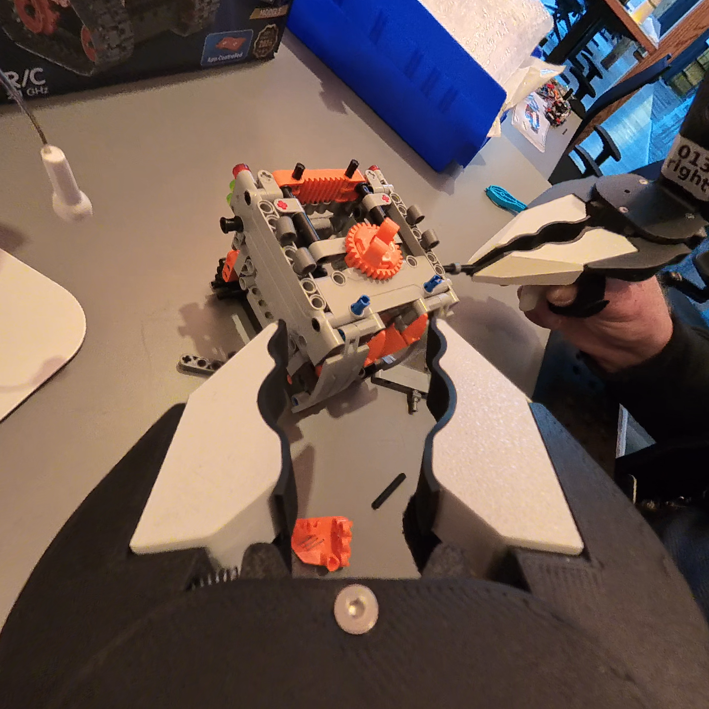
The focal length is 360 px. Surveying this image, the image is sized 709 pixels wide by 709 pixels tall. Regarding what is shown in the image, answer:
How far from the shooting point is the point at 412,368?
11.18 inches

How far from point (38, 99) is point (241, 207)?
18.2 centimetres

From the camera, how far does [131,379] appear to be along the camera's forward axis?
192mm

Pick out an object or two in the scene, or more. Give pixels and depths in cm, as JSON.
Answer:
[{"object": "grey table", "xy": [139, 256], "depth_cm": 22.0}, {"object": "toy box", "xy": [93, 2], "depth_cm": 21.0}, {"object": "short black axle", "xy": [388, 490], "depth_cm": 23.1}, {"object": "blue bin", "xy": [394, 62], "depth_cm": 36.3}, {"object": "grey beam", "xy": [199, 362], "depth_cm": 20.8}, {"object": "orange gear", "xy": [373, 252], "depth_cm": 16.4}]

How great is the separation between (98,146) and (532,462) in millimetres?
302

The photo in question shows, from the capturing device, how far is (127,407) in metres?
0.186

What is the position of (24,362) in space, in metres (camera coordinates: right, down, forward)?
(-0.155, 0.004, 0.172)

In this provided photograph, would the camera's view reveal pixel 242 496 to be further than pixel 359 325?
No

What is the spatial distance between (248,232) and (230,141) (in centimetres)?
17.4

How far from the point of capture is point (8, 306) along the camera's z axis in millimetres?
177

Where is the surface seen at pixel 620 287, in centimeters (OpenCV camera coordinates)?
(18.5, -4.6, 24.7)

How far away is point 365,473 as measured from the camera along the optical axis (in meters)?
0.233

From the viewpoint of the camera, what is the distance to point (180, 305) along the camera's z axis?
22.0cm

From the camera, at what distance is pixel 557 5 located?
418.2 cm

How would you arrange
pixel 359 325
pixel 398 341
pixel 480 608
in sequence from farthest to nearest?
pixel 398 341 > pixel 359 325 > pixel 480 608

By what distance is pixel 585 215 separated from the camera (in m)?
0.241

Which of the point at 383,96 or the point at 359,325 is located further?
the point at 383,96

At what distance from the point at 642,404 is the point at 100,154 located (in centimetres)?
48.9
